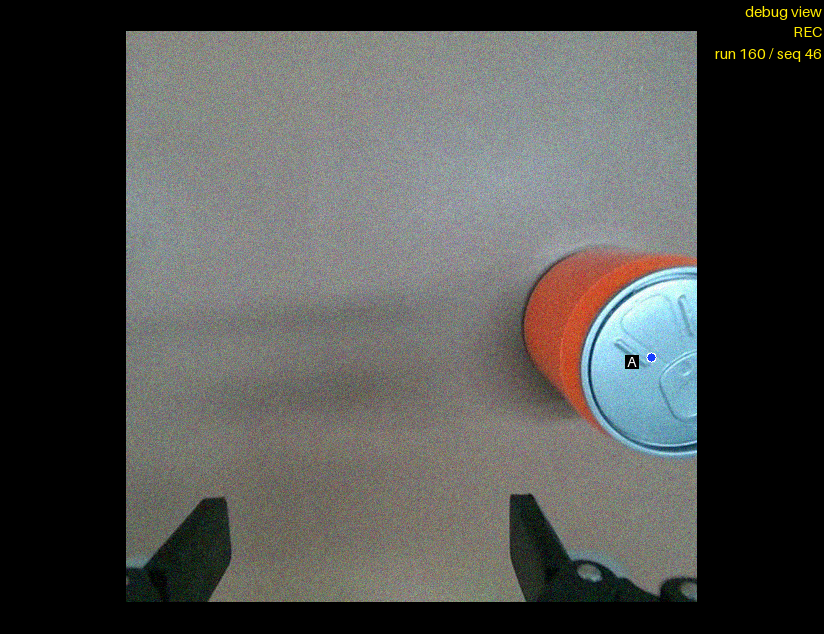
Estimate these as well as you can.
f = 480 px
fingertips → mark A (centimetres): 33.2
